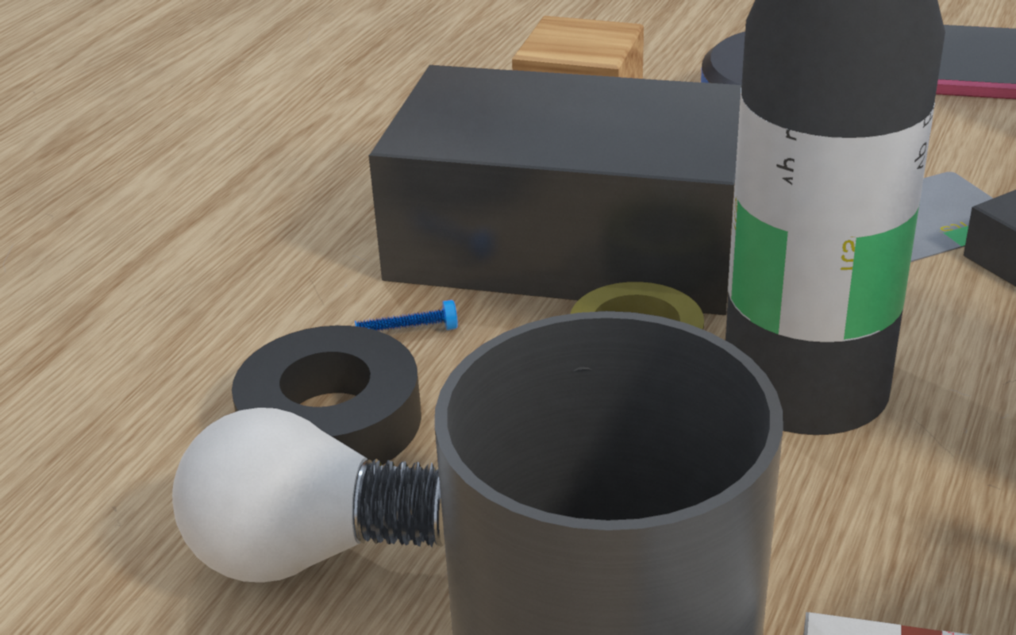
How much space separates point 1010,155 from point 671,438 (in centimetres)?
33.7

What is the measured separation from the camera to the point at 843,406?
18.55 inches

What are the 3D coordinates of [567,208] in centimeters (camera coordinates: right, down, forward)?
(2.3, -4.2, 52.7)

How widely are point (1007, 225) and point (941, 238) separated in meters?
0.040

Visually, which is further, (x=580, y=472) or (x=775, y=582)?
(x=775, y=582)

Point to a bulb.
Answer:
[294,497]

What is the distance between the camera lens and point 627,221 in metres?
0.524

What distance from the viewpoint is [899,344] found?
1.704 feet

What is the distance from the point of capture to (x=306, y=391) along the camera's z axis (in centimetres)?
50.3

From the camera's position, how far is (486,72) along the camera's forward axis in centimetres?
59.1

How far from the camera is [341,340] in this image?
502mm

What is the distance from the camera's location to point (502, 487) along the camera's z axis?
380 millimetres

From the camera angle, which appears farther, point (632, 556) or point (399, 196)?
point (399, 196)

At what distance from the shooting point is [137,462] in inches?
18.87

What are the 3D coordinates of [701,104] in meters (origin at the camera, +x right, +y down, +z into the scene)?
(0.078, -0.086, 0.558)

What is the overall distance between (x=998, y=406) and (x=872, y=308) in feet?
0.242

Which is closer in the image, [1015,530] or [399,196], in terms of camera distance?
[1015,530]

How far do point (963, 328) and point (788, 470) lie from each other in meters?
0.112
